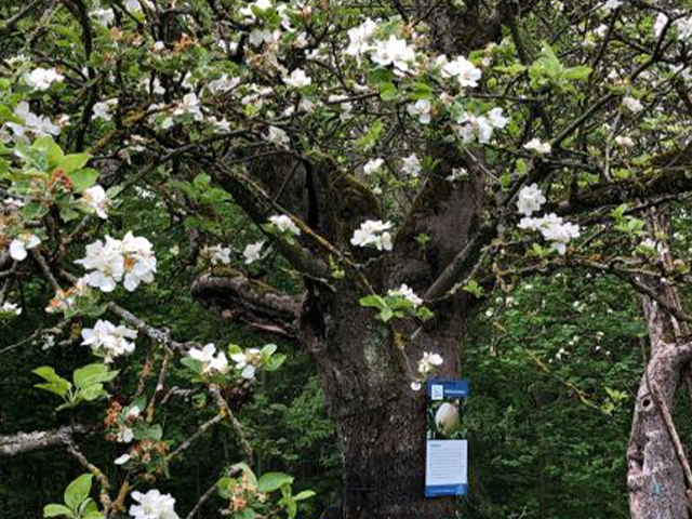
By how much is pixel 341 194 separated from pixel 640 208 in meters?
1.59

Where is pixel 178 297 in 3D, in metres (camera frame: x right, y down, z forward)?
(-2.01, 0.46, 9.29)

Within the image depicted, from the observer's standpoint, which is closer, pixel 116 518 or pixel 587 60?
pixel 116 518

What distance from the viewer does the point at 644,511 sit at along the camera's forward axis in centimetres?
550

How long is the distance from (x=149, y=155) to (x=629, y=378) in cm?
767

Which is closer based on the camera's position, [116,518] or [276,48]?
[116,518]

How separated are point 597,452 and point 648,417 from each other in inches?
203

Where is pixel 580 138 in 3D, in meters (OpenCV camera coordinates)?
(0.89, -0.46, 2.95)

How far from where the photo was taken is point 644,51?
9.73 ft

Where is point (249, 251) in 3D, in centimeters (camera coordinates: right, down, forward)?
(-45, -4, 355)

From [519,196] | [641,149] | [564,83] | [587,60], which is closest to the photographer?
[564,83]

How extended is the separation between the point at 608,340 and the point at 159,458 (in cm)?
842

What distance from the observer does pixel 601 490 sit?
1029 cm

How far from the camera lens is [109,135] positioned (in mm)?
2023

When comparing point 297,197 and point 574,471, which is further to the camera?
point 574,471

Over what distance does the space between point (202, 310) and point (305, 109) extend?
7.31 meters

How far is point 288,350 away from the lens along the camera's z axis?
10453 mm

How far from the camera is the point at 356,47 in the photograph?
7.21 ft

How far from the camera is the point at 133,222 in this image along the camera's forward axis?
27.4 ft

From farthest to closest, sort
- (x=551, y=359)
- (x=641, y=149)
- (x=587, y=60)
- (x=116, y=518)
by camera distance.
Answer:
(x=551, y=359) → (x=641, y=149) → (x=587, y=60) → (x=116, y=518)

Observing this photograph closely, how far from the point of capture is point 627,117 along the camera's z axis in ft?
10.4

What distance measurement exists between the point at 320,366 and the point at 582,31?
2.40 metres

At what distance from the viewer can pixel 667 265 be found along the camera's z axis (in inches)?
134
